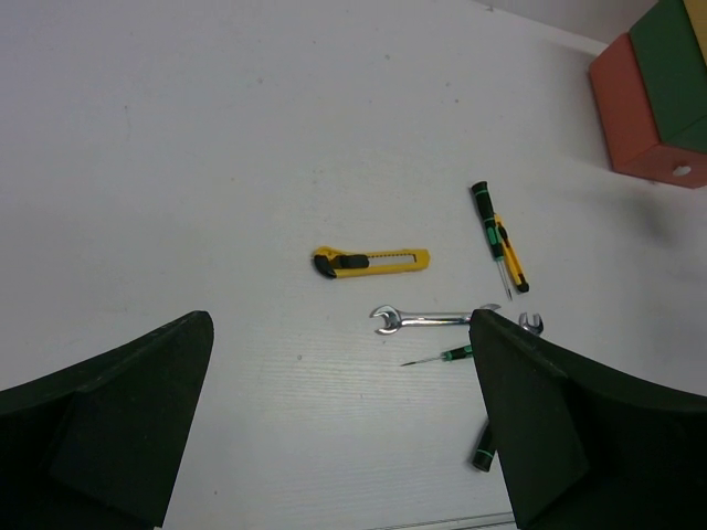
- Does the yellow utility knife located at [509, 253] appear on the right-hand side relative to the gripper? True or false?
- True
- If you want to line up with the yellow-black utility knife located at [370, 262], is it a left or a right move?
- Right
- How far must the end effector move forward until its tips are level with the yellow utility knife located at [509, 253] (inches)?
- 10.0 inches
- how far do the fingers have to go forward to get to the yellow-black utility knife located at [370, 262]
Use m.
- 0.204 metres
